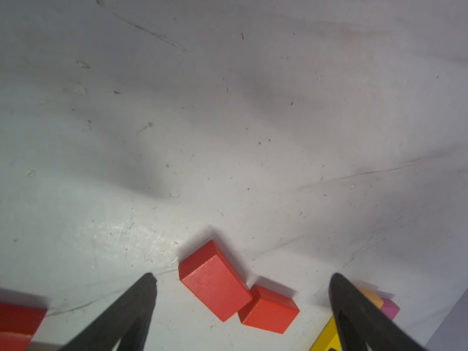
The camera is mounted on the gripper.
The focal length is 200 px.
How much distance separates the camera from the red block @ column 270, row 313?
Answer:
Approx. 17.8cm.
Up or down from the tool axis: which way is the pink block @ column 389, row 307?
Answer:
Down.
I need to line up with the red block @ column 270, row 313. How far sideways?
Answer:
Right: 2.3cm.
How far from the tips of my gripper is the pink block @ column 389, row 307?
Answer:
Approx. 29.8cm.
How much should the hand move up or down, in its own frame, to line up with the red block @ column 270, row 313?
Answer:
Down: 9.9cm.
